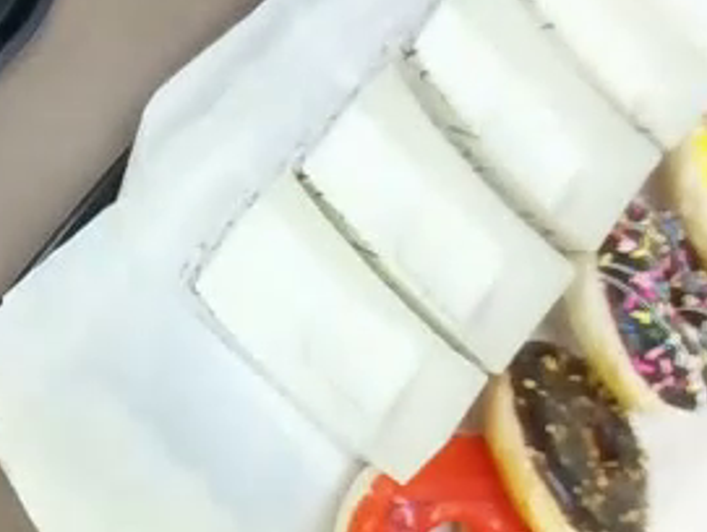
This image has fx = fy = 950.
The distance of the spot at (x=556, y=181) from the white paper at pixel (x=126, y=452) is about 16.2cm.
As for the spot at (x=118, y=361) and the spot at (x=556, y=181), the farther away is the spot at (x=556, y=181).
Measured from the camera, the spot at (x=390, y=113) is 29.1cm away.
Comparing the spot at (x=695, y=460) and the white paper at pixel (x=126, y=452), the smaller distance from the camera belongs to the white paper at pixel (x=126, y=452).
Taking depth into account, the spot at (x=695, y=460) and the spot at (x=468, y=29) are 18.8cm apart.
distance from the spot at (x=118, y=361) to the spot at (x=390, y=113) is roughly 11.1cm
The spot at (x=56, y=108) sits 28.3cm from the camera.
